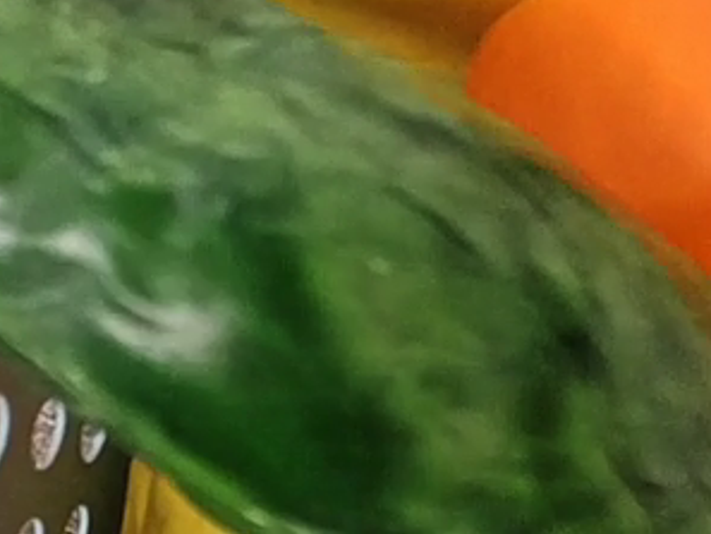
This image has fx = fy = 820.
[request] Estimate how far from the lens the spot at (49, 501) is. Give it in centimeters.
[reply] It's about 8.5 cm away.
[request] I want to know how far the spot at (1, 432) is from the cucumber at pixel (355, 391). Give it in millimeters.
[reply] Best guess: 49 mm.
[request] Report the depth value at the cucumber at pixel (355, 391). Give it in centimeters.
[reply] Its depth is about 3.8 cm.
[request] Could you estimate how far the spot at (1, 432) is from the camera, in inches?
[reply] About 2.9 in from the camera.
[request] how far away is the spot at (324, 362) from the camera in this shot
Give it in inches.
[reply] That's 1.5 in.
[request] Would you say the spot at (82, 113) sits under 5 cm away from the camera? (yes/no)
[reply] Yes.
